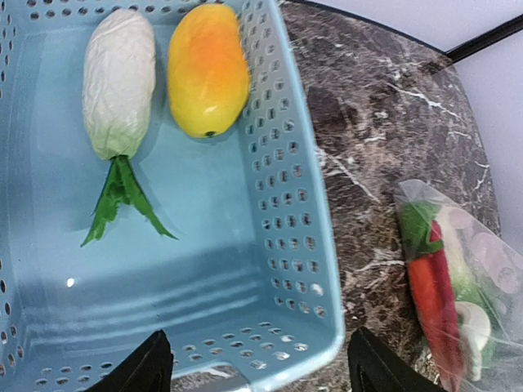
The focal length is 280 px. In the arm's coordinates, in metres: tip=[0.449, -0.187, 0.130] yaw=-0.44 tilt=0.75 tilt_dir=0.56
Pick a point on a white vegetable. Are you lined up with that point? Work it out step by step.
White vegetable: pixel (120, 61)
Where the gripper would land if lowered straight down: (190, 297)
Gap right in the picture ≈ -0.065 m
Gap up in the picture ≈ 0.152 m
Picture right, in the arm's axes = (cos(yaw), sin(yaw)) = (cos(-0.44), sin(-0.44)) = (0.905, -0.426)
Picture up, in the arm's axes = (-sin(yaw), cos(yaw)) = (0.426, 0.905)
Move = gap right × picture right + gap up × picture up = -0.065 × (0.905, -0.426) + 0.152 × (0.426, 0.905) = (0.006, 0.165) m
Target = tip + move = (0.449, -0.187) + (0.006, 0.165) = (0.455, -0.022) m
Length of the move = √(0.006² + 0.165²) = 0.165 m
Lined up (within 0.02 m)? 0.165 ≥ 0.02, so no
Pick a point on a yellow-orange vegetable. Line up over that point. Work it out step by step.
Yellow-orange vegetable: pixel (207, 67)
Where the gripper would land if lowered straight down: (190, 297)
Gap right in the picture ≈ -0.005 m, ignoring height (the point only appears right of the landing spot because of the viewpoint)
Gap up in the picture ≈ 0.156 m
Picture right, in the arm's axes = (cos(yaw), sin(yaw)) = (cos(-0.44), sin(-0.44)) = (0.905, -0.426)
Picture up, in the arm's axes = (-sin(yaw), cos(yaw)) = (0.426, 0.905)
Move = gap right × picture right + gap up × picture up = -0.005 × (0.905, -0.426) + 0.156 × (0.426, 0.905) = (0.062, 0.143) m
Target = tip + move = (0.449, -0.187) + (0.062, 0.143) = (0.511, -0.044) m
Length of the move = √(0.062² + 0.143²) = 0.156 m
Lined up to begin with (within 0.02 m)? 0.156 ≥ 0.02, so no
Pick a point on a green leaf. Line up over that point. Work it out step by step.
Green leaf: pixel (122, 188)
Where the gripper would land if lowered straight down: (190, 297)
Gap right in the picture ≈ -0.051 m
Gap up in the picture ≈ 0.073 m
Picture right, in the arm's axes = (cos(yaw), sin(yaw)) = (cos(-0.44), sin(-0.44)) = (0.905, -0.426)
Picture up, in the arm's axes = (-sin(yaw), cos(yaw)) = (0.426, 0.905)
Move = gap right × picture right + gap up × picture up = -0.051 × (0.905, -0.426) + 0.073 × (0.426, 0.905) = (-0.015, 0.088) m
Target = tip + move = (0.449, -0.187) + (-0.015, 0.088) = (0.434, -0.099) m
Length of the move = √((-0.015)² + 0.088²) = 0.089 m
Lined up to begin with (within 0.02 m)? 0.089 ≥ 0.02, so no
